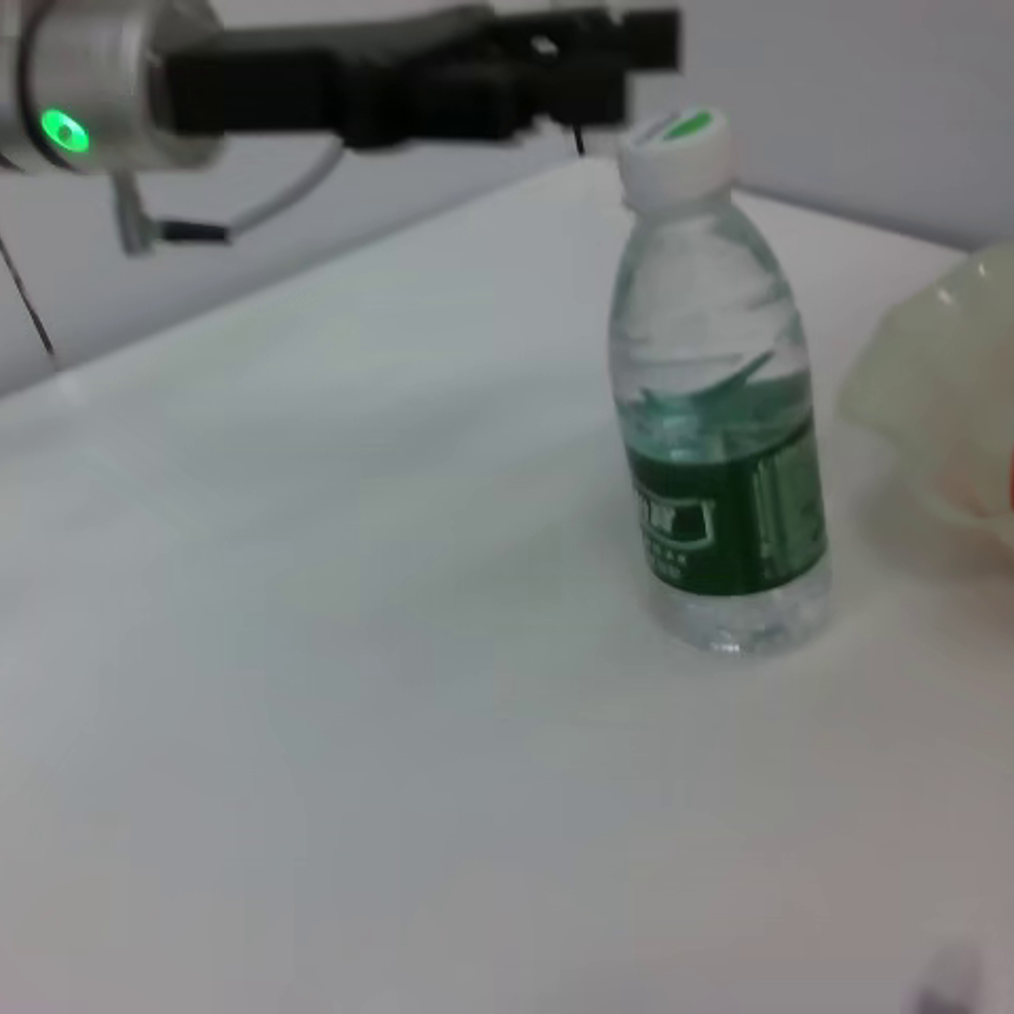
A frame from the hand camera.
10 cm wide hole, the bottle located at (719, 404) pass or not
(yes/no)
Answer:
yes
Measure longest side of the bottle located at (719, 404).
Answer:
18.1 cm
